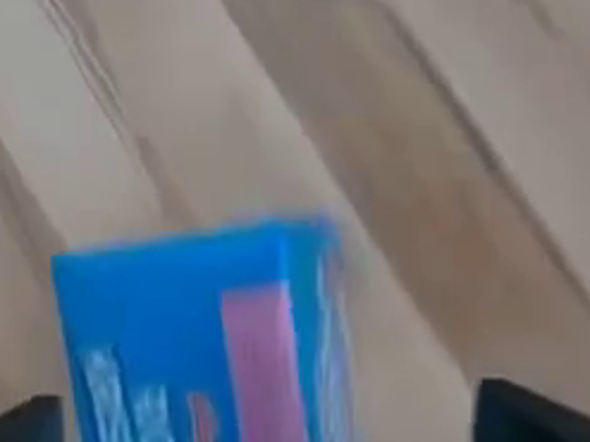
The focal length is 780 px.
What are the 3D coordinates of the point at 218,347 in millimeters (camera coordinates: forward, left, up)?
(140, 14, -23)

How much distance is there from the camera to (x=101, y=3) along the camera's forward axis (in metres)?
0.259

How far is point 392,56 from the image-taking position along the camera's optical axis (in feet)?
0.813

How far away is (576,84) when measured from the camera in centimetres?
24.2

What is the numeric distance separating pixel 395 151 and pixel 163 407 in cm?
13.3

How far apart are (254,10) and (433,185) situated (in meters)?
0.079

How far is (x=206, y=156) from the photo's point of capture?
0.256 m

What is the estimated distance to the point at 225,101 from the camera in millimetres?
255

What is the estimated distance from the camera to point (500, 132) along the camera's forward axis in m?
0.245

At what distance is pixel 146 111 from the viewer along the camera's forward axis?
0.847ft

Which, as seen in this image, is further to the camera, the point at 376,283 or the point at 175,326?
the point at 376,283

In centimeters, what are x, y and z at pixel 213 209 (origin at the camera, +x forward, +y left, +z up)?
(25.7, 2.7, 0.4)

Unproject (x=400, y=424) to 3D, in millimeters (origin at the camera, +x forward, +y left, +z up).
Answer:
(252, -33, -66)

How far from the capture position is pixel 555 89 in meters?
0.243

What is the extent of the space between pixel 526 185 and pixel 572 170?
1.3 cm

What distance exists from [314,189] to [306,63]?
0.040 m

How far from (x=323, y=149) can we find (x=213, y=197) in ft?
0.128

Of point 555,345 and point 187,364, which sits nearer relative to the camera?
point 187,364

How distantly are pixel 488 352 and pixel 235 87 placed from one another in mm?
116

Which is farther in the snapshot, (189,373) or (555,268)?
(555,268)

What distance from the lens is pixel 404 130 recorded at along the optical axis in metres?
0.248
